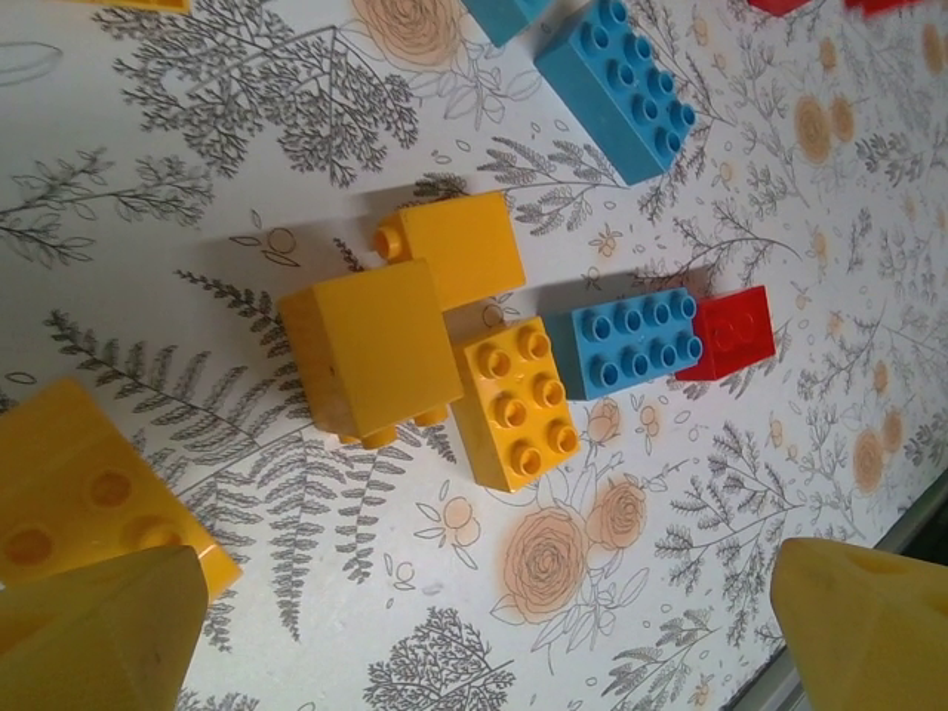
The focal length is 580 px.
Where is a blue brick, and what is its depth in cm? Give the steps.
Pixel: (637, 344)
Opposite edges: (617, 301), (633, 385)
Apparent size = √((633 − 617)² + (385 − 301)²) = 86 px
True size ≈ 3.1 cm
Distance from the camera = focal length × true size / apparent size = 580 × 3.1 / 86 = 20.9 cm
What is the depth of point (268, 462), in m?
0.156
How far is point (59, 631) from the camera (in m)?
0.065
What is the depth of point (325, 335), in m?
0.135
